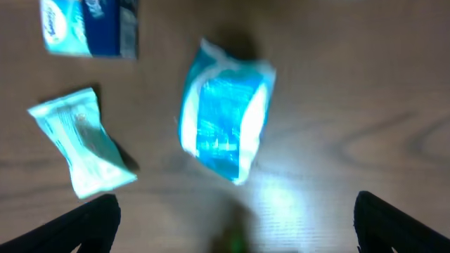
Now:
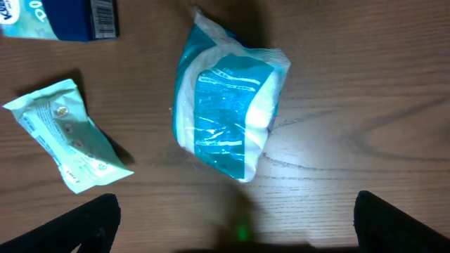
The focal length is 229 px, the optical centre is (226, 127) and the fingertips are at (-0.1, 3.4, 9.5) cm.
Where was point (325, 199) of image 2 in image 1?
[312, 206]
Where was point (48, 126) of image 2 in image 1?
[67, 128]
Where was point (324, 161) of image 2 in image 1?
[309, 170]
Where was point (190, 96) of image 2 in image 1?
[196, 103]
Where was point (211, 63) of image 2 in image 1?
[213, 76]
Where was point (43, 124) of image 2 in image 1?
[62, 126]
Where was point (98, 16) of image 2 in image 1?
[125, 38]
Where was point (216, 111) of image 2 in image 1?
[216, 117]
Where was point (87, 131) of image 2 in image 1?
[100, 137]
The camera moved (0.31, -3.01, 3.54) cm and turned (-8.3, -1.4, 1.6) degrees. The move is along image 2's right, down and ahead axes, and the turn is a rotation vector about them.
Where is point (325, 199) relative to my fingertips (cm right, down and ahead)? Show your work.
In image 1: (312, 206)
Lens distortion: small
Without the rotation = (312, 206) rotated by (8.3, 1.4, -1.6) degrees = (317, 169)
Parallax in y = 169 - 199 = -30 px
Pixels from centre = 169 - 127 = 42 px
Depth = (focal length * move down - pixels from centre * move ahead) / parallax = (229 * (-3.01) - 42 * 3.54) / (-30) = (-689.29 - 148.68) / (-30) = -837.97 / (-30) = 27.9 cm
Right of the camera ≈ 12.1 cm
Down from the camera ≈ 9.0 cm
Offset = (right, down, depth) - fingertips = (12.1, 9.0, 27.9) - (-0.1, 3.4, 9.5) = (12.2, 5.6, 18.4) cm
Between the fingers? no
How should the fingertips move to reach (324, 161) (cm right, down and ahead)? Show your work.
In image 1: (309, 170)
Lens distortion: small
Without the rotation = (309, 170) rotated by (8.3, 1.4, -1.6) degrees = (315, 134)
Parallax in y = 134 - 161 = -27 px
Pixels from centre = 134 - 127 = 7 px
Depth = (focal length * move down - pixels from centre * move ahead) / parallax = (229 * (-3.01) - 7 * 3.54) / (-27) = (-689.29 - 24.78) / (-27) = -714.07 / (-27) = 26.4 cm
Right of the camera = (x - centre x) * depth / focal length = (324 - 226) * 26.4 / 229 = 11.3 cm
Down from the camera = (y - centre y) * depth / focal length = (161 - 127) * 26.4 / 229 = 3.9 cm
Offset = (right, down, depth) - fingertips = (11.3, 3.9, 26.4) - (-0.1, 3.4, 9.5) = (11.4, 0.5, 16.9) cm
Between the fingers? no
